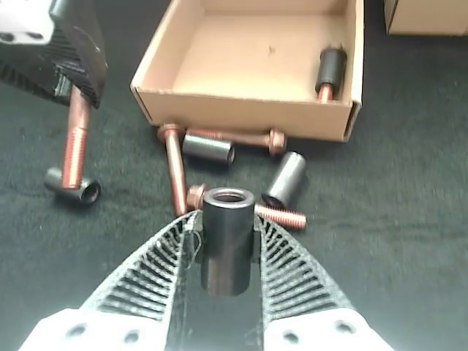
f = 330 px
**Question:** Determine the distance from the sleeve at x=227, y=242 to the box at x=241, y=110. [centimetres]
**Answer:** 12.5 centimetres.

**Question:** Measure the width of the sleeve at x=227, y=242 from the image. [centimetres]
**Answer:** 1.7 centimetres.

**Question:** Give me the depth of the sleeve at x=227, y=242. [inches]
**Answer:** 4.6 inches.

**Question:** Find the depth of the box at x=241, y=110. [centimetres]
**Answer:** 22.3 centimetres.

